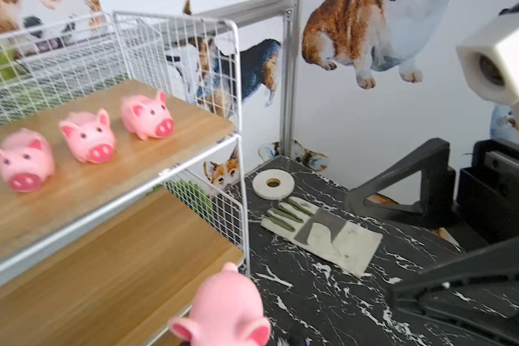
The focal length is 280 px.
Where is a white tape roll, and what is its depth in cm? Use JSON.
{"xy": [274, 183], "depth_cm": 82.3}
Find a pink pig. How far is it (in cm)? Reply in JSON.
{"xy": [225, 327], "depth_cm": 8.7}
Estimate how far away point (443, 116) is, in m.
0.57
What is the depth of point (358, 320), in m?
0.52
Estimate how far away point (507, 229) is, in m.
0.16
